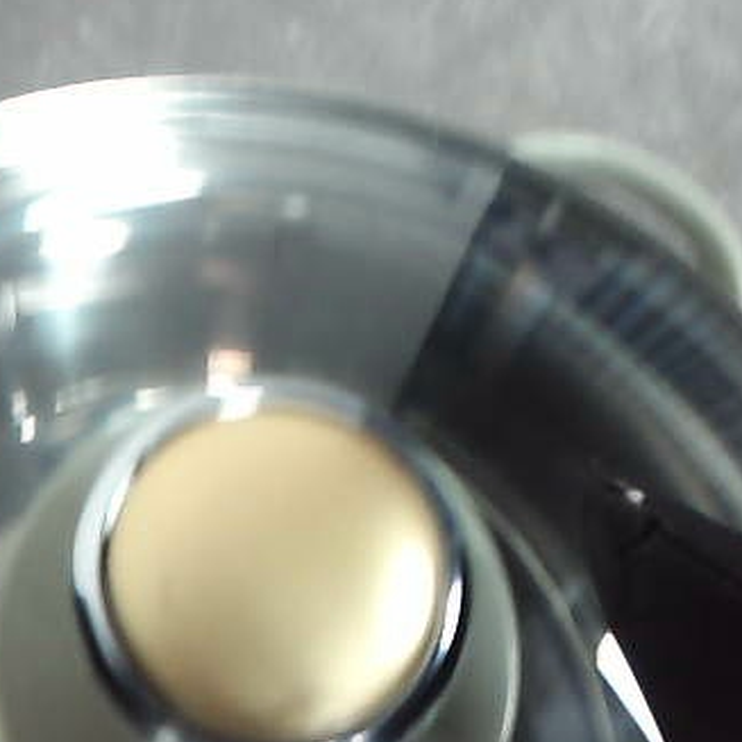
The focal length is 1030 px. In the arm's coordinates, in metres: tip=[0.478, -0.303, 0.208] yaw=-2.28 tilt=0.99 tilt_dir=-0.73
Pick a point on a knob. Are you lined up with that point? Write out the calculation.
Knob: pixel (277, 579)
Where the gripper would land, going straight down: (236, 505)
Offset right in the picture ≈ 0.005 m
Offset up in the picture ≈ -0.012 m
Picture right, in the arm's axes = (cos(yaw), sin(yaw)) = (cos(-2.28), sin(-2.28)) = (-0.651, -0.759)
Picture up, in the arm's axes = (-sin(yaw), cos(yaw)) = (0.759, -0.651)
Move = offset right · picture right + offset up · picture up = 0.005 · (-0.651, -0.759) + (-0.012) · (0.759, -0.651) = (-0.012, 0.004) m
Goal = tip + move = (0.478, -0.303) + (-0.012, 0.004) = (0.466, -0.299) m
Length of the move = √((-0.012)² + 0.004²) = 0.013 m
Lined up (within 0.02 m)? 0.013 < 0.02, so yes
